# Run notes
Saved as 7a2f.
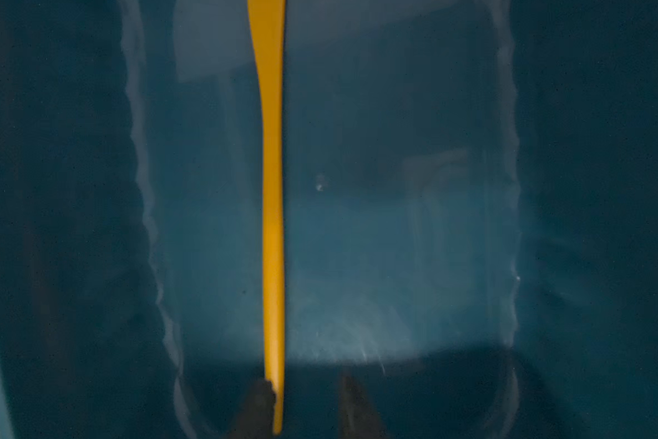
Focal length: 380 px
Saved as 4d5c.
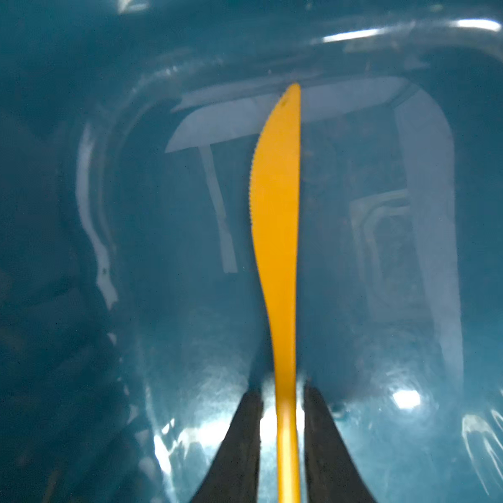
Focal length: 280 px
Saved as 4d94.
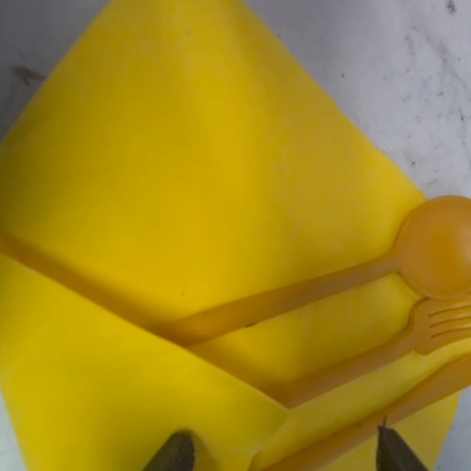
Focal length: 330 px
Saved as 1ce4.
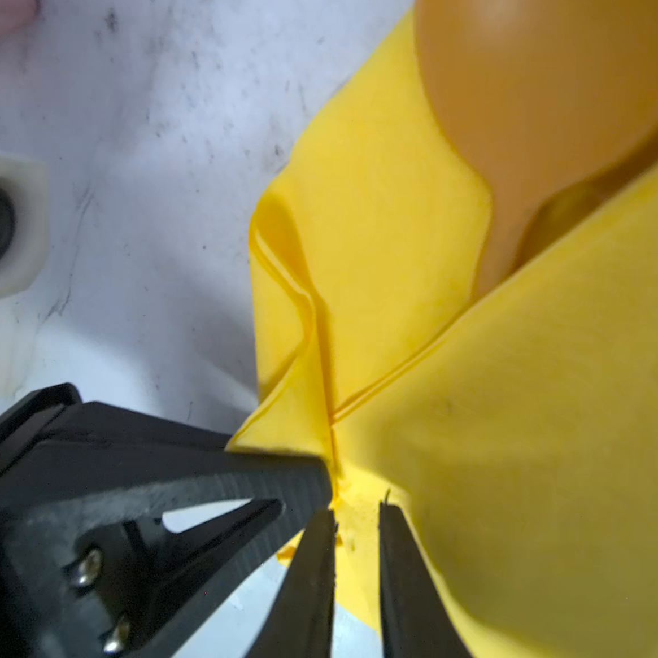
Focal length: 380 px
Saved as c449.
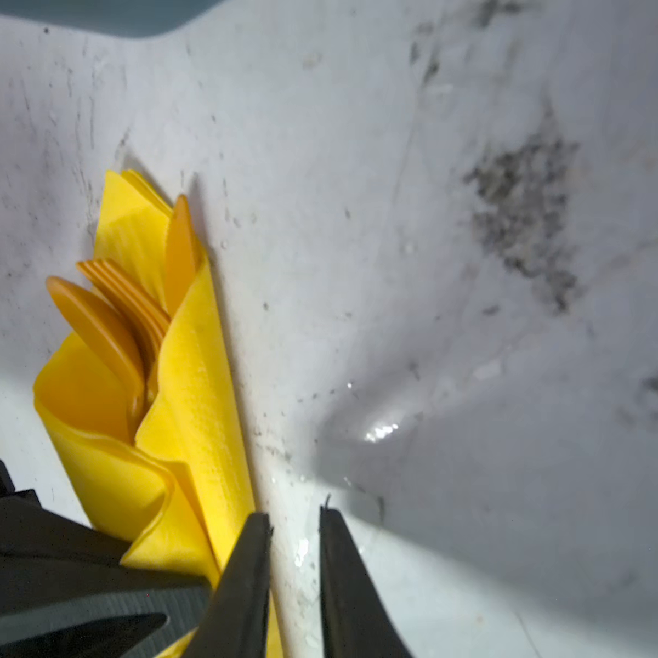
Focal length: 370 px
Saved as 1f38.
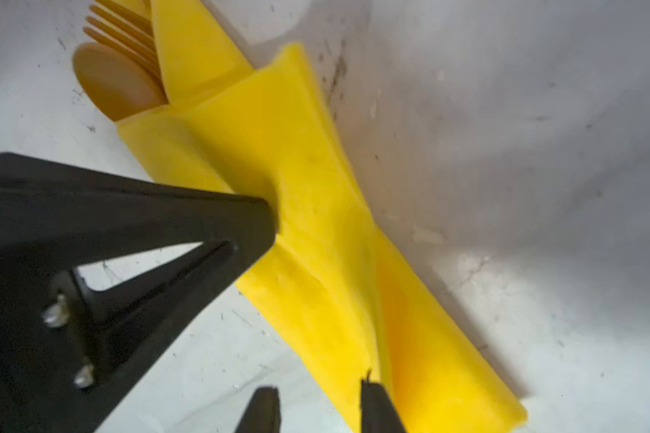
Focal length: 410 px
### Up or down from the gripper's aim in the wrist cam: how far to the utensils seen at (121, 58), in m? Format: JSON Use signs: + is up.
{"up_m": 0.054}

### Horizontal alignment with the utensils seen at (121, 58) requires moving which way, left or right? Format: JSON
{"value": "left"}

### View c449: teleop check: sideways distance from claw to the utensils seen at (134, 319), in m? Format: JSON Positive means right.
{"right_m": -0.047}

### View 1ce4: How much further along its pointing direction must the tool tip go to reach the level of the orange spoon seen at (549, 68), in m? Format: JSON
{"value_m": 0.005}

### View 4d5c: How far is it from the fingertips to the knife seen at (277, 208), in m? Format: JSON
{"value_m": 0.061}

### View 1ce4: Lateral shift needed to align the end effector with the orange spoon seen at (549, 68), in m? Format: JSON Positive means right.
{"right_m": 0.031}

